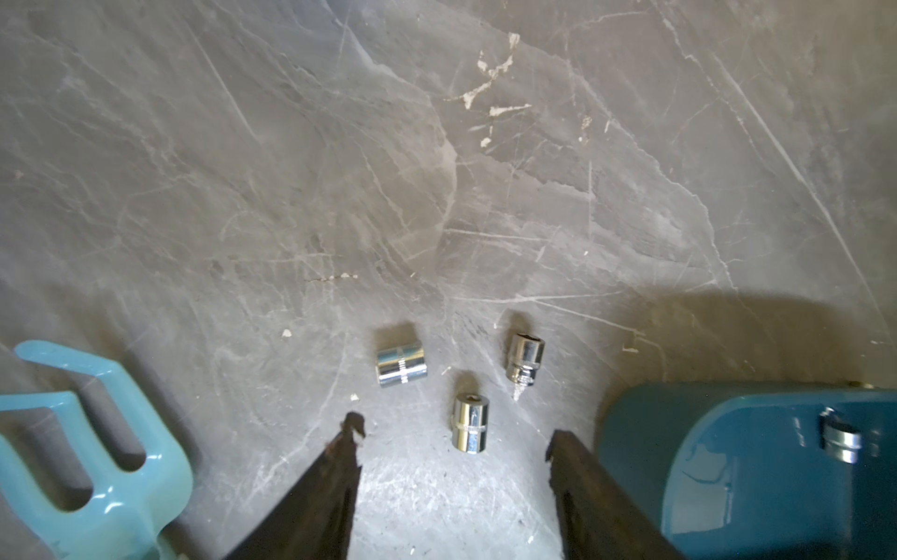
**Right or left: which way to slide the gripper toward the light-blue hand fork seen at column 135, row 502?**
left

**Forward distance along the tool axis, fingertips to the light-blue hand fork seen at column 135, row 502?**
23mm

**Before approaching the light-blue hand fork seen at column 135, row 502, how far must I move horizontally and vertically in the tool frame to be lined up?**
148mm left / 69mm down

